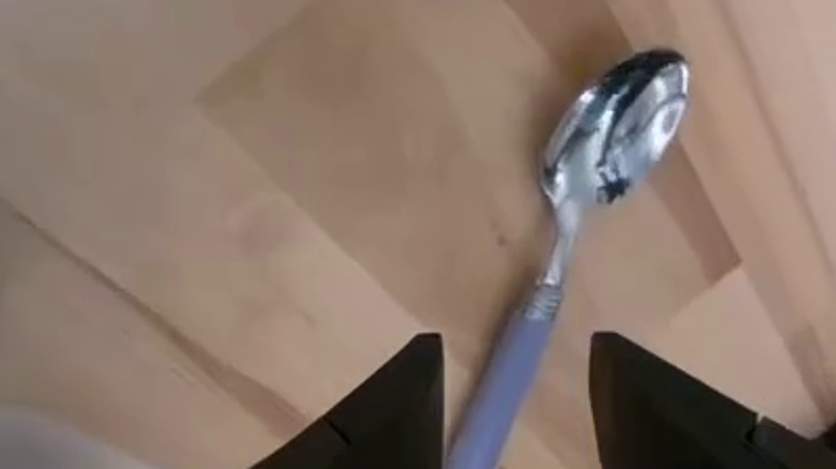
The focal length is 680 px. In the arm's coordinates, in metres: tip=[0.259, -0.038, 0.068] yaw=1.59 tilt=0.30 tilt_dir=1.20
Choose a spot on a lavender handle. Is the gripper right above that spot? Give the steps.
Lavender handle: at (508, 375)
Going straight down, the gripper lands at: (422, 184)
Error right in the image ≈ 0.024 m
Error up in the image ≈ -0.063 m
Image right, in the arm's axes = (cos(yaw), sin(yaw)) = (cos(1.59), sin(1.59)) = (-0.019, 1.000)
Image up, in the arm's axes = (-sin(yaw), cos(yaw)) = (-1.000, -0.019)
Move = error right × image right + error up × image up = 0.024 × (-0.019, 1.000) + (-0.063) × (-1.000, -0.019) = (0.063, 0.025) m
Target = tip + move = (0.259, -0.038) + (0.063, 0.025) = (0.322, -0.013) m
Distance to move = √(0.063² + 0.025²) = 0.068 m
Lined up (within 0.02 m)? 0.068 ≥ 0.02, so no
